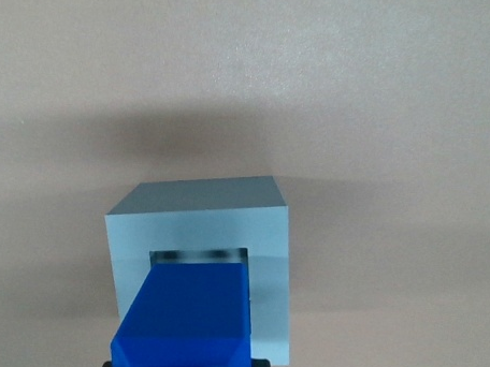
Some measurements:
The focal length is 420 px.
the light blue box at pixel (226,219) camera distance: 205 millimeters
